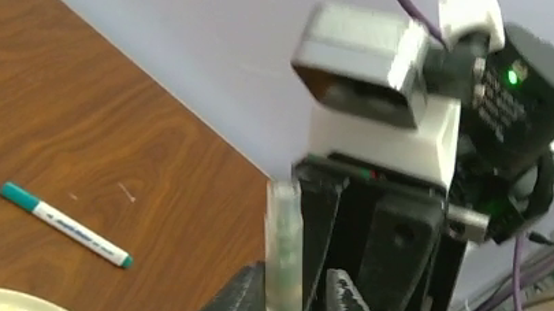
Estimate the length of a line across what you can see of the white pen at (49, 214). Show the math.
Real size ≈ 12.4 cm
Edges: (2, 186), (131, 264)
Apparent size = √((131 − 2)² + (264 − 186)²) = 151 px
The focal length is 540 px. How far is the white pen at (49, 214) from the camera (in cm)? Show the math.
Depth = focal length × real size / apparent size = 540 × 12.4 / 151 = 44.3 cm
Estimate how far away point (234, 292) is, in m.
0.122
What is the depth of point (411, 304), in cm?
20.2
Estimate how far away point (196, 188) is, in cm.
63.7
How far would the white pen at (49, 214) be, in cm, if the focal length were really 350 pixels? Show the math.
Depth = focal length × real size / apparent size = 350 × 12.4 / 151 = 28.7 cm
